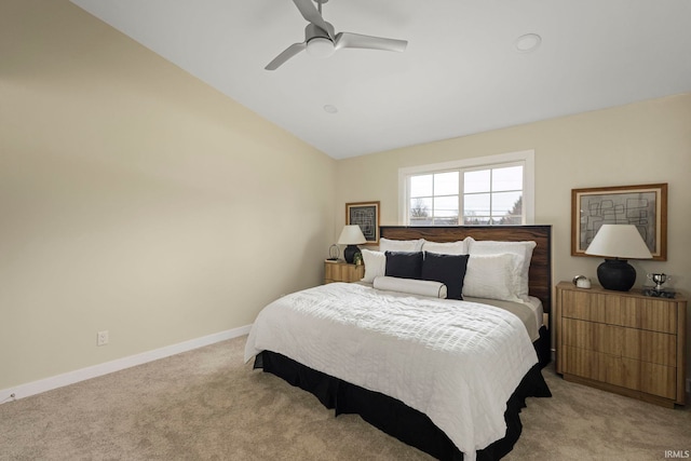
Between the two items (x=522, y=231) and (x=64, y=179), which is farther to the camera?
(x=522, y=231)

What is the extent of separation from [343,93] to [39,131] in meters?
2.64

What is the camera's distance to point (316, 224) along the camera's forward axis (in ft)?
15.8

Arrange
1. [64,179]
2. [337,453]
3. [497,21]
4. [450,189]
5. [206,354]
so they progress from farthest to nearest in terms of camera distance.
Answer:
[450,189] > [206,354] > [64,179] > [497,21] > [337,453]

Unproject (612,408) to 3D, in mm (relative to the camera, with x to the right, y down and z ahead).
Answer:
(1950, 1300, 2219)

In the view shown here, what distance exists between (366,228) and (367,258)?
111 cm

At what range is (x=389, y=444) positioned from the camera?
1.83 m

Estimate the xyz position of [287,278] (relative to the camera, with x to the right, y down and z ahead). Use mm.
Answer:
(-832, 685, 4383)

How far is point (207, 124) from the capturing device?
3.46 m

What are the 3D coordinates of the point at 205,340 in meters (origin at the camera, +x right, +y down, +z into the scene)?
(-1.60, 1.26, 3.47)

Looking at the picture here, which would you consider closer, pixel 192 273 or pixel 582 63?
pixel 582 63

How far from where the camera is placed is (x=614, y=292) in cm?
249

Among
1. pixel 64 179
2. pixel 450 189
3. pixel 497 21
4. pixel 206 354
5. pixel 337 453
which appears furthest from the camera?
pixel 450 189

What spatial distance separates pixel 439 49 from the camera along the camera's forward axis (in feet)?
7.95

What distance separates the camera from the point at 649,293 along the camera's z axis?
2383 millimetres

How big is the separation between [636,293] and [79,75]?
16.4ft

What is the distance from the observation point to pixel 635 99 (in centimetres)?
269

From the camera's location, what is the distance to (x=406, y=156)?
13.9 ft

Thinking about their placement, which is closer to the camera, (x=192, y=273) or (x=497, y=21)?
(x=497, y=21)

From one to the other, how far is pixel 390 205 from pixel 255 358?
8.77 feet

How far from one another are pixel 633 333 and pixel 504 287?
93 centimetres

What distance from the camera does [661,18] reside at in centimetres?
192

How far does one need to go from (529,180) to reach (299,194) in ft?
9.63
